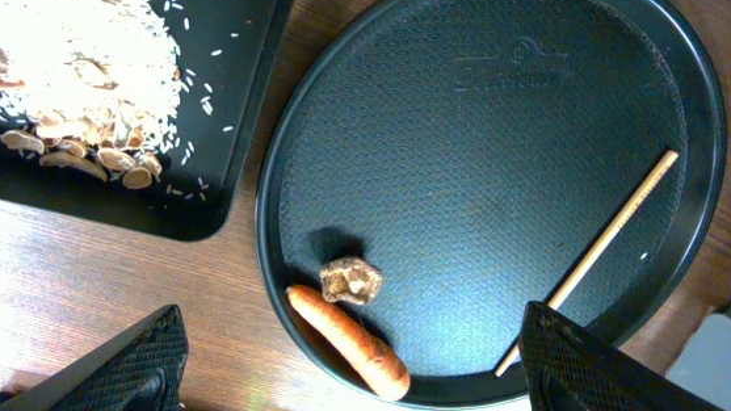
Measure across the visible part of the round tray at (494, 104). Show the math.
True size ≈ 36.1 cm
Opposite edges: (269, 294), (708, 60)
Apparent size = √((708 − 269)² + (294 − 60)²) = 497 px
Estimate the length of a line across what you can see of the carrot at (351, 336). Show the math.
True size ≈ 2.6 cm
Opposite edges: (337, 350), (362, 326)
Apparent size = √((362 − 337)² + (350 − 326)²) = 35 px
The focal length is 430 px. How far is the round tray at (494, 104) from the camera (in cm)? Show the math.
Depth = focal length × true size ÷ apparent size = 430 × 36.1 ÷ 497 = 31.2 cm
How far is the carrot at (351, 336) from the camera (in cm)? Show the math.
Depth = focal length × true size ÷ apparent size = 430 × 2.6 ÷ 35 = 31.9 cm
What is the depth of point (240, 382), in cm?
35.1
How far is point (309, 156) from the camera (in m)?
0.29
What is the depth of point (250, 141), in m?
0.27
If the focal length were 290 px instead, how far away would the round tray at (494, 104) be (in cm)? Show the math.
Depth = focal length × true size ÷ apparent size = 290 × 36.1 ÷ 497 = 21.1 cm
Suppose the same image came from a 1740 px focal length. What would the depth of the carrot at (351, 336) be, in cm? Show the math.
Depth = focal length × true size ÷ apparent size = 1740 × 2.6 ÷ 35 = 129.3 cm
